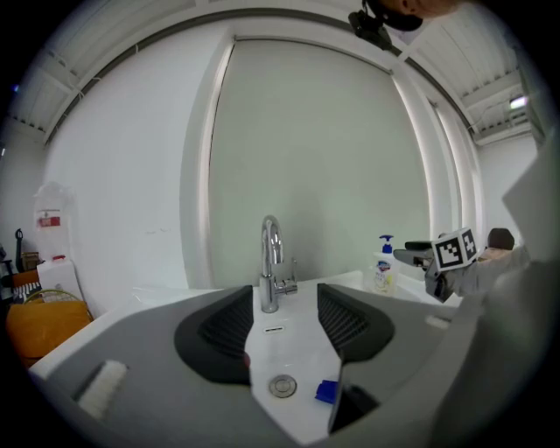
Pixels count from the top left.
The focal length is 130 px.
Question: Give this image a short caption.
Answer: Gripper over a white bathroom sink

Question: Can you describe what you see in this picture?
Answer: A white sink with a chrome faucet and a pump bottle stands in front of a pale panel, with dark gripper fingers reaching in from below.

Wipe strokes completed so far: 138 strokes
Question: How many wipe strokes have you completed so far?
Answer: 138 strokes

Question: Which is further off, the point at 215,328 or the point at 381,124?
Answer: The point at 381,124 is farther.

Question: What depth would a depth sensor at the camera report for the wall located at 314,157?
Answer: That's 22.0 inches.

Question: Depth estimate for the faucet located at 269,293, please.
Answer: I'd estimate 12.1 inches.

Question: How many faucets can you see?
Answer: There is one faucet.

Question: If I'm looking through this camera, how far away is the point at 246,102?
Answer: Somewhere near 20.2 inches.

